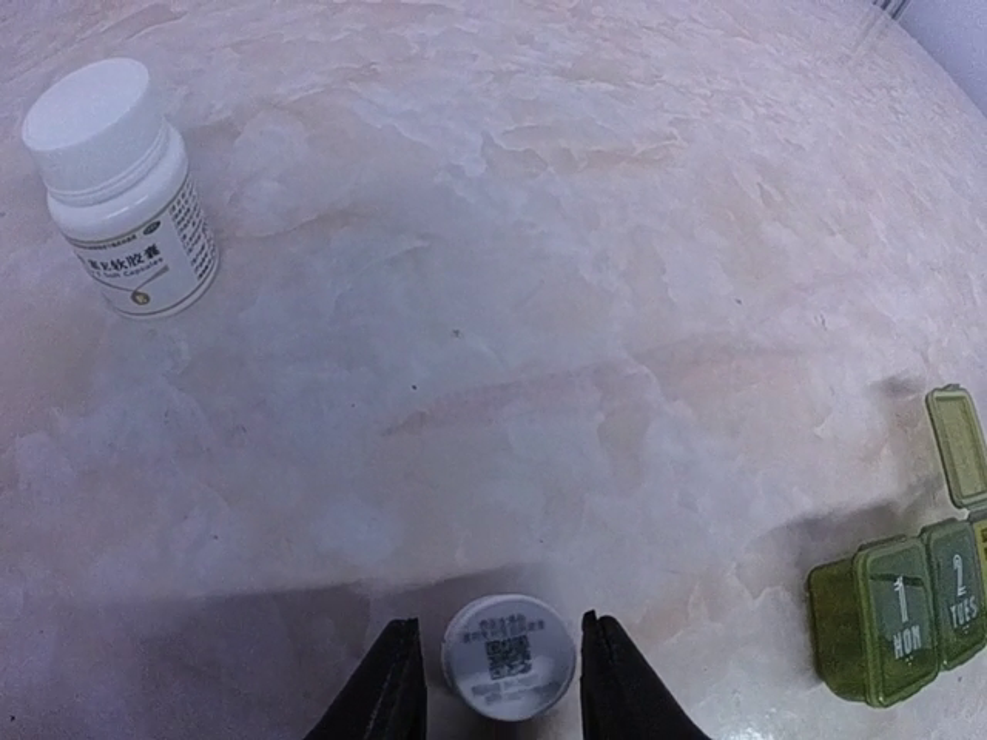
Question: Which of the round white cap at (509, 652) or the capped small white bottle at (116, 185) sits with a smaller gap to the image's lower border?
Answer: the round white cap

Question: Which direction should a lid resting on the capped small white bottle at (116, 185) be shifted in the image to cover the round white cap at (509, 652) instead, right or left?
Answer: right

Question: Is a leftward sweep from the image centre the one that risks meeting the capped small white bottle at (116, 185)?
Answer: yes

